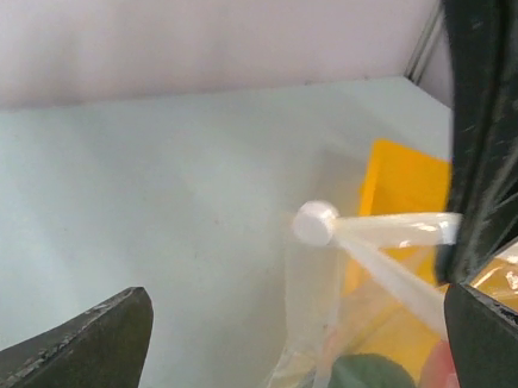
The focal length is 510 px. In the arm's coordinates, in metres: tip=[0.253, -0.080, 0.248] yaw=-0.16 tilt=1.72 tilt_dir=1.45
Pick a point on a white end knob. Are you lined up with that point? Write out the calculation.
White end knob: at (313, 221)
Going straight down, the gripper lands: below the picture
Gap right in the picture: about 0.009 m
Gap up in the picture: about 0.048 m
Picture right, in the arm's axes = (cos(yaw), sin(yaw)) = (cos(-0.16), sin(-0.16)) = (0.987, -0.159)
Picture up, in the arm's axes = (-sin(yaw), cos(yaw)) = (0.159, 0.987)
Move = gap right * picture right + gap up * picture up = 0.009 * (0.987, -0.159) + 0.048 * (0.159, 0.987) = (0.017, 0.046) m
New position = tip + move = (0.253, -0.080) + (0.017, 0.046) = (0.270, -0.034) m
Distance to move = sqrt(0.017^2 + 0.046^2) = 0.049 m
Lined up (within 0.02 m)? 0.049 >= 0.02, so no
